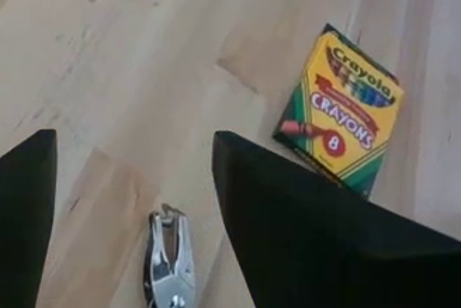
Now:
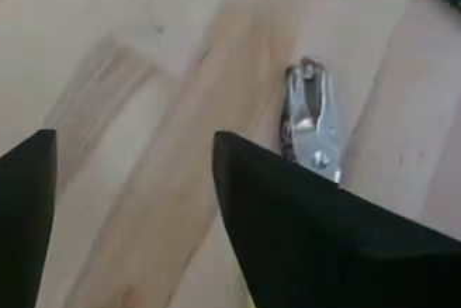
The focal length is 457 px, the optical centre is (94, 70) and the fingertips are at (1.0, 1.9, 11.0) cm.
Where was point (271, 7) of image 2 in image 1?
[135, 160]
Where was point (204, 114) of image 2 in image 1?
[74, 261]
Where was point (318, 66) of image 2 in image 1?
[176, 211]
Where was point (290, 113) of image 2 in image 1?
[151, 257]
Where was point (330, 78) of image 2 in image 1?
[187, 221]
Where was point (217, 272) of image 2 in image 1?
out of view
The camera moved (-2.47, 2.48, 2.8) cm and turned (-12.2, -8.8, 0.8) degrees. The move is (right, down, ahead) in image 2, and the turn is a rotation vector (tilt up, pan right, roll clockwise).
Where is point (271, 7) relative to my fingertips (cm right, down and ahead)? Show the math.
In image 1: (135, 160)
Lens distortion: small
Corrected for the turn = (135, 160) rotated by (12.2, 8.8, -0.8) degrees = (207, 61)
Parallax in x = 207 - 271 = -64 px
Pixels from centre = 207 - 94 = 113 px
Depth = (focal length * move right - pixels from centre * move ahead) / parallax = (457 * (-2.47) - 113 * 2.8) / (-64) = (-1128.79 - 316.4) / (-64) = -1445.19 / (-64) = 22.6 cm
Right of the camera = (x - centre x) * depth / focal length = (271 - 94) * 22.6 / 457 = 8.8 cm
Down from the camera = (y - centre y) * depth / focal length = (7 - 70) * 22.6 / 457 = -3.1 cm
Offset = (right, down, depth) - fingertips = (8.8, -3.1, 22.6) - (1.0, 1.9, 11.0) = (7.8, -5.0, 11.6) cm
Between the fingers? no
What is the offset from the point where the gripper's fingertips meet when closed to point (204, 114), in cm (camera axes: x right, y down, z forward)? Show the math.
In image 1: (74, 261)
Lens distortion: small
Corrected for the turn = (74, 261) rotated by (12.2, 8.8, -0.8) degrees = (146, 155)
Parallax in x = 146 - 204 = -58 px
Pixels from centre = 146 - 94 = 52 px
Depth = (focal length * move right - pixels from centre * move ahead) / parallax = (457 * (-2.47) - 52 * 2.8) / (-58) = (-1128.79 - 145.6) / (-58) = -1274.39 / (-58) = 22.0 cm
Right of the camera = (x - centre x) * depth / focal length = (204 - 94) * 22.0 / 457 = 5.3 cm
Down from the camera = (y - centre y) * depth / focal length = (114 - 70) * 22.0 / 457 = 2.1 cm
Offset = (right, down, depth) - fingertips = (5.3, 2.1, 22.0) - (1.0, 1.9, 11.0) = (4.3, 0.2, 11.0) cm
Between the fingers? no
